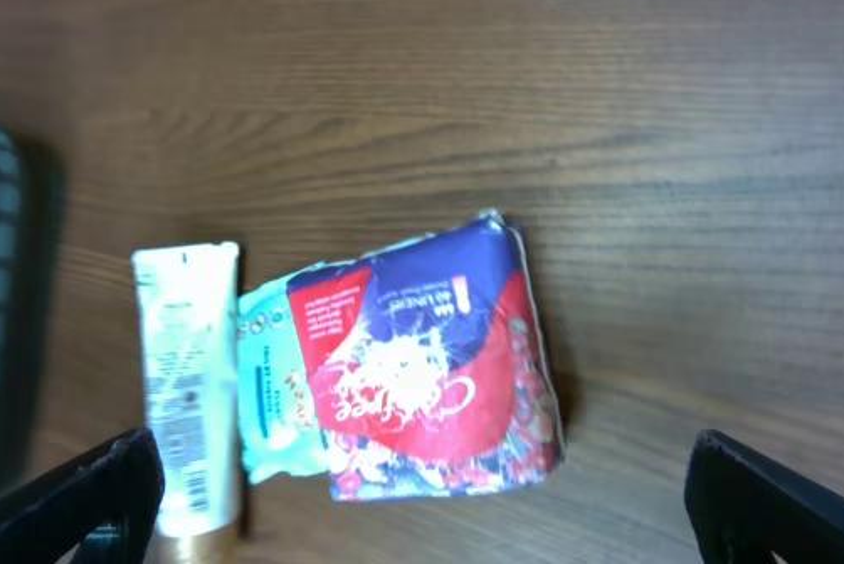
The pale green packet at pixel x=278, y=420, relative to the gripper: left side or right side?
That's left.
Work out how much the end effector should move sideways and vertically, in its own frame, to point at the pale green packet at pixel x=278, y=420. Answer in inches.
It's 3.4in to the left and 5.9in down in the gripper's frame.
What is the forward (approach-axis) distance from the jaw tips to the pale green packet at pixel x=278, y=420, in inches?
Something like 7.1in.
